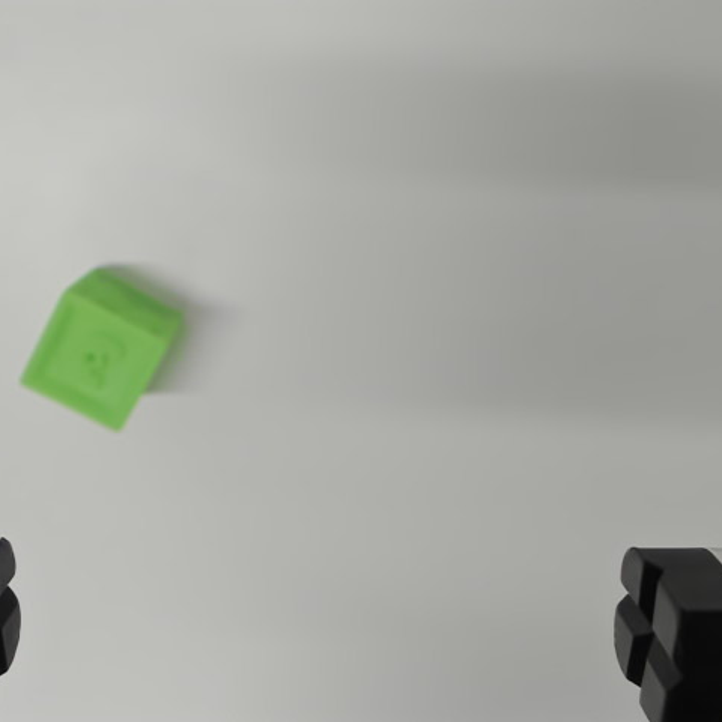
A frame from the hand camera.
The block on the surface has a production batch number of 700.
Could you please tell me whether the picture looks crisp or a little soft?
The picture looks a little soft, with slightly blurred edges and surface details.

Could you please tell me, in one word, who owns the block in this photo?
Unknown

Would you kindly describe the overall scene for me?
A green cube with a recessed face rests on a plain, pale grey surface, with soft shadows stretching across it. Black gripper fingers are partly visible at the lower left and lower right edges.

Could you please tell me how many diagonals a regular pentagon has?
A regular pentagon has five diagonals.

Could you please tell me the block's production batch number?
Batch number 700

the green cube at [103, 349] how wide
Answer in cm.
5.6

